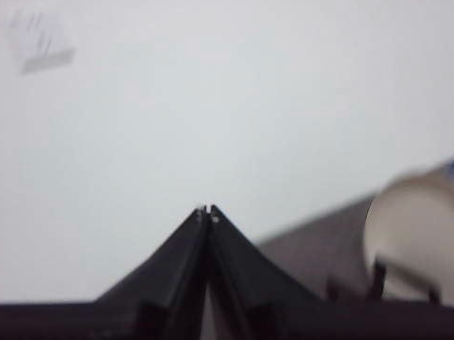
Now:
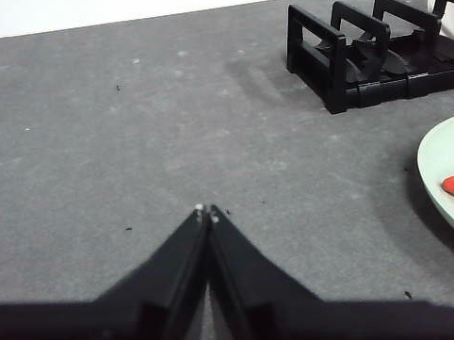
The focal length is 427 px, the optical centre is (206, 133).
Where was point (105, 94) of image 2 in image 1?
out of view
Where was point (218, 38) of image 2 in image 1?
hidden
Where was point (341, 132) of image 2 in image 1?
out of view
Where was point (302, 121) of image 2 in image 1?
out of view
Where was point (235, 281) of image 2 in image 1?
on the gripper
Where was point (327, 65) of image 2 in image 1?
out of view
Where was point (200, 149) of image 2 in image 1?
out of view
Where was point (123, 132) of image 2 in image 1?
out of view
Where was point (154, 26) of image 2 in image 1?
hidden
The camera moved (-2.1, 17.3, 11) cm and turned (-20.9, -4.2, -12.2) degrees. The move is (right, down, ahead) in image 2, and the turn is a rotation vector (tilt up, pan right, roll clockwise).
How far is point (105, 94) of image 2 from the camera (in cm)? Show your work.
Match in image 1: out of view, so can't triangulate
Depth by eye: about 49.4 cm
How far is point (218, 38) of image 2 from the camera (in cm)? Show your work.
Match in image 1: hidden, so can't triangulate
Depth by eye: about 63.3 cm
